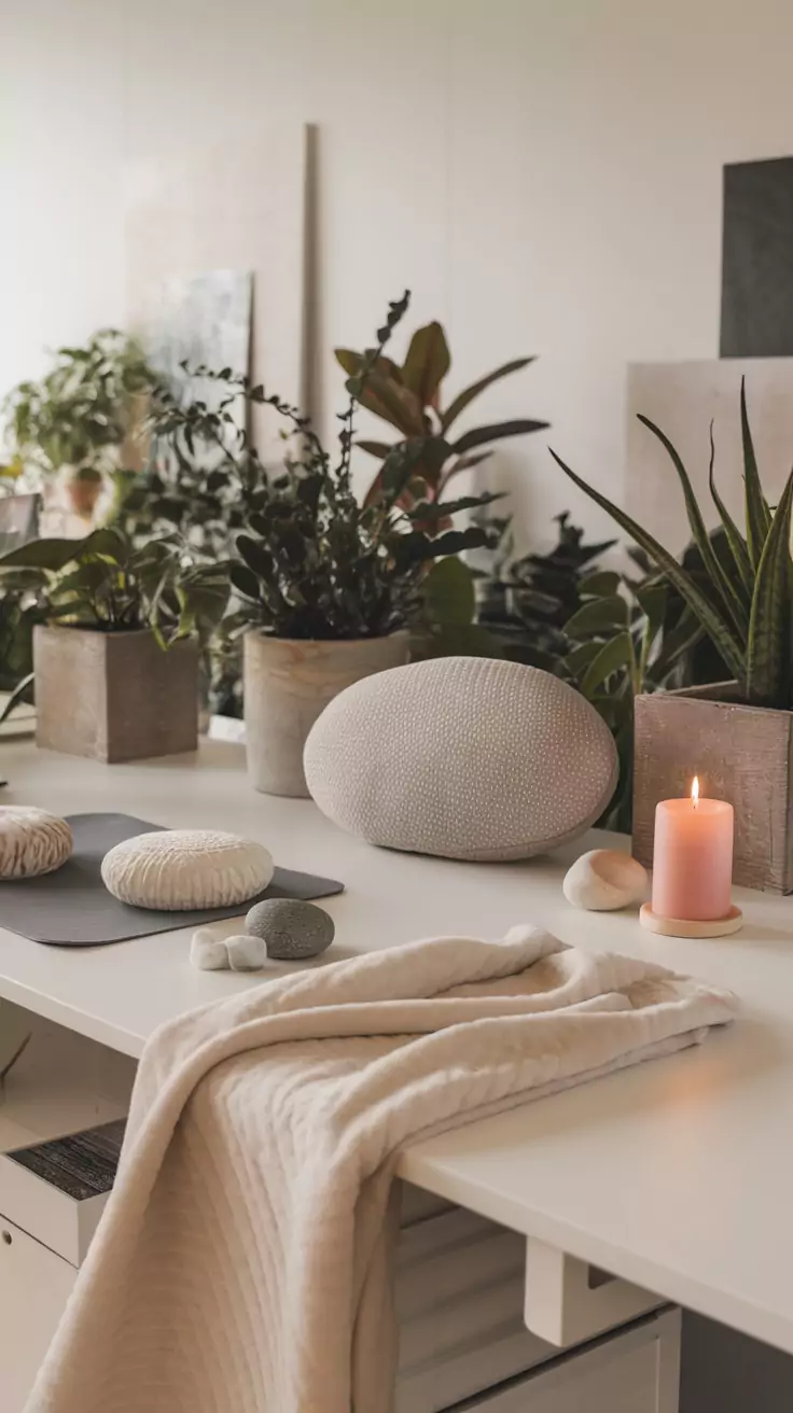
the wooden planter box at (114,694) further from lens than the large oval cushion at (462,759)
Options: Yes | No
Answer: Yes
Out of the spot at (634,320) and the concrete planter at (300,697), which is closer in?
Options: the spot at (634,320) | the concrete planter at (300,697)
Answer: the concrete planter at (300,697)
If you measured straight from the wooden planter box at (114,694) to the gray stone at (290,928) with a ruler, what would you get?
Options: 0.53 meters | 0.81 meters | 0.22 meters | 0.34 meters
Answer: 0.81 meters
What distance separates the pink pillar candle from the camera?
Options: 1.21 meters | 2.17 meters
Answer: 2.17 meters
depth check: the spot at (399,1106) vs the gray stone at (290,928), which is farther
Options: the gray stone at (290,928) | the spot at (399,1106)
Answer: the gray stone at (290,928)
